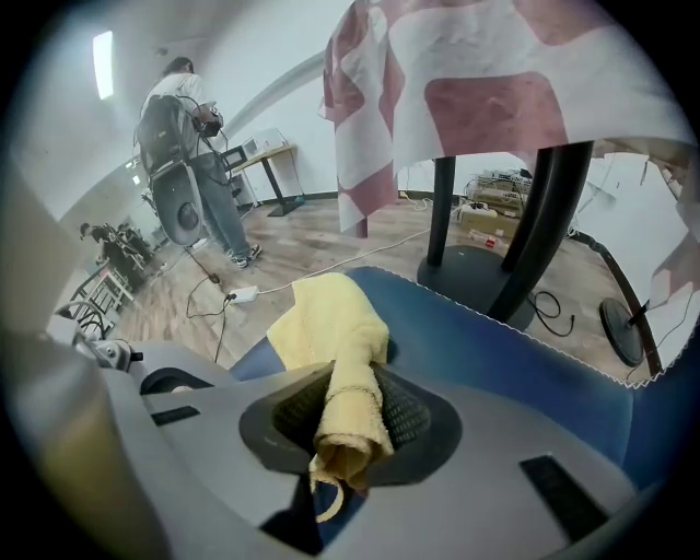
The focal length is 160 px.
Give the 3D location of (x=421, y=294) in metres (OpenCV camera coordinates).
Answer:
(0.073, 0.015, 0.168)

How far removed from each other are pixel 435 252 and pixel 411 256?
0.17 metres

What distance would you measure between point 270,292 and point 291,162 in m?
1.82

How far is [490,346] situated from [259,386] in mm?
169

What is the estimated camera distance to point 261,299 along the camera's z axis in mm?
869

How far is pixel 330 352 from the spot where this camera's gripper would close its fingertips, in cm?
1.1

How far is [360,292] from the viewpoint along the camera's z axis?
0.13m

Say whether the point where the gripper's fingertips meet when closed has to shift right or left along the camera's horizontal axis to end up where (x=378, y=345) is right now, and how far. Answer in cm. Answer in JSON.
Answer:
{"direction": "right", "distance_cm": 2.5}

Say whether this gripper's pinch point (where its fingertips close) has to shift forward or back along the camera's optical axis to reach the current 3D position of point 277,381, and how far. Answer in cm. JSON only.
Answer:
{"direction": "back", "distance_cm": 3.6}

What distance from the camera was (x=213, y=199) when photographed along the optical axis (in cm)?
83.2

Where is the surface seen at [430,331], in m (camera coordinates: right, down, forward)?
(0.069, 0.046, 0.136)

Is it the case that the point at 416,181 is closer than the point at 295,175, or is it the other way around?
the point at 416,181

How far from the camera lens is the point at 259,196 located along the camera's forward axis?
251.3 cm

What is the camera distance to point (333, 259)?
1.00 m

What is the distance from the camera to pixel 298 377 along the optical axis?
0.08 metres

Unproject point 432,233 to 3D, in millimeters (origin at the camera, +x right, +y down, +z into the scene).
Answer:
(360, -215, 691)

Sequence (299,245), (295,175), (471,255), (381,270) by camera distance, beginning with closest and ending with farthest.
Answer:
(381,270)
(471,255)
(299,245)
(295,175)

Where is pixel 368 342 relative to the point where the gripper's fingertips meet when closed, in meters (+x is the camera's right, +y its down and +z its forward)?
(0.017, -0.011, 0.001)

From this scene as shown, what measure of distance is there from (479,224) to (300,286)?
1.23m

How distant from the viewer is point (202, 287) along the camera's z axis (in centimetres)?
111.1

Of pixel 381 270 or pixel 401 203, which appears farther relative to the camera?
pixel 401 203

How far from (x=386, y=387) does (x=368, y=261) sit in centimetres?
86.3

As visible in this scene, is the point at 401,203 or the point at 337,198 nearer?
the point at 401,203

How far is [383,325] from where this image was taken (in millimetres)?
119

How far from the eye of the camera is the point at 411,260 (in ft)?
2.85

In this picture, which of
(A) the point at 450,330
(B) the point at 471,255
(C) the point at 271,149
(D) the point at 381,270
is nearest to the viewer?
(A) the point at 450,330

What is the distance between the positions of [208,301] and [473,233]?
6.134 ft
